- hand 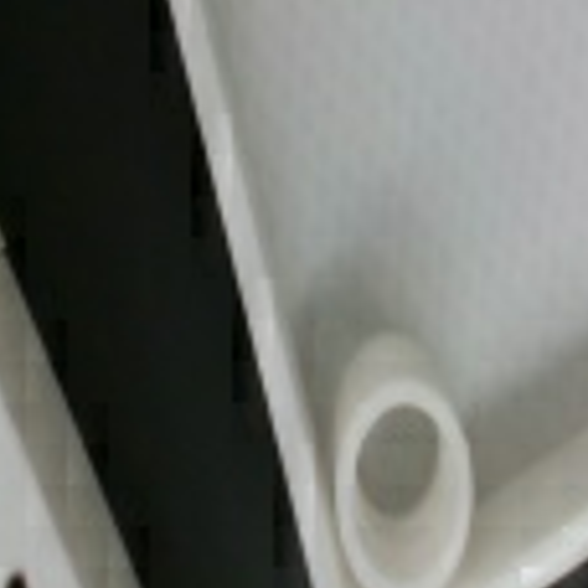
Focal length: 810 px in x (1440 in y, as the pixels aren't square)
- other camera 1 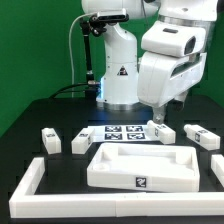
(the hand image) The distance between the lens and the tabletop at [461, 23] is 0.209 meters.
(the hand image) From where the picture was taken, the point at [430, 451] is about 0.219 meters away.
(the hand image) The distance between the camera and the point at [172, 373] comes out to 0.221 meters.
